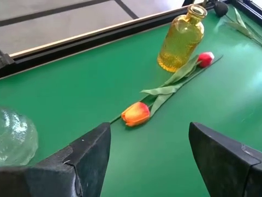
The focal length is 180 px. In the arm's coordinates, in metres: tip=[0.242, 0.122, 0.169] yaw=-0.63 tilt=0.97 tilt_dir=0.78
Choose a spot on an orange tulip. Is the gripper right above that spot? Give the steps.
Orange tulip: at (136, 114)
Going straight down, the gripper lands at: (112, 182)
Error right in the image ≈ 0.027 m
Error up in the image ≈ 0.097 m
Image right, in the arm's axes = (cos(yaw), sin(yaw)) = (cos(-0.63), sin(-0.63)) = (0.808, -0.589)
Image up, in the arm's axes = (-sin(yaw), cos(yaw)) = (0.589, 0.808)
Move = error right × image right + error up × image up = 0.027 × (0.808, -0.589) + 0.097 × (0.589, 0.808) = (0.079, 0.062) m
Target = tip + move = (0.242, 0.122) + (0.079, 0.062) = (0.321, 0.184) m
Length of the move = √(0.079² + 0.062²) = 0.100 m
Lined up (within 0.02 m)? 0.100 ≥ 0.02, so no
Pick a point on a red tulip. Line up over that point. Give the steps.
Red tulip: at (205, 58)
Going straight down, the gripper lands at: (112, 182)
Error right in the image ≈ 0.185 m
Error up in the image ≈ 0.254 m
Image right, in the arm's axes = (cos(yaw), sin(yaw)) = (cos(-0.63), sin(-0.63)) = (0.808, -0.589)
Image up, in the arm's axes = (-sin(yaw), cos(yaw)) = (0.589, 0.808)
Move = error right × image right + error up × image up = 0.185 × (0.808, -0.589) + 0.254 × (0.589, 0.808) = (0.299, 0.096) m
Target = tip + move = (0.242, 0.122) + (0.299, 0.096) = (0.541, 0.218) m
Length of the move = √(0.299² + 0.096²) = 0.314 m
Lined up already (within 0.02 m)? 0.314 ≥ 0.02, so no
